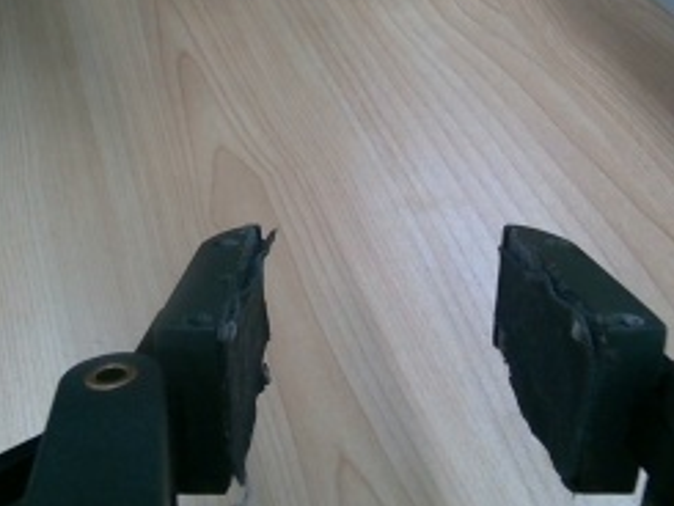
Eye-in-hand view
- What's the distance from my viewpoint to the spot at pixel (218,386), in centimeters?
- 7 centimeters.
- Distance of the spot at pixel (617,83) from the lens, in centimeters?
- 22 centimeters.
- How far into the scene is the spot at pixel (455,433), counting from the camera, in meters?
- 0.18 meters.
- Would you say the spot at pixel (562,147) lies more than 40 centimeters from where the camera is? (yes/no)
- No.
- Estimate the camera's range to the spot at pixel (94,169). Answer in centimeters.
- 24 centimeters.
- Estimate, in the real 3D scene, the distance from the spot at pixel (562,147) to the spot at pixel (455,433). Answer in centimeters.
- 11 centimeters.
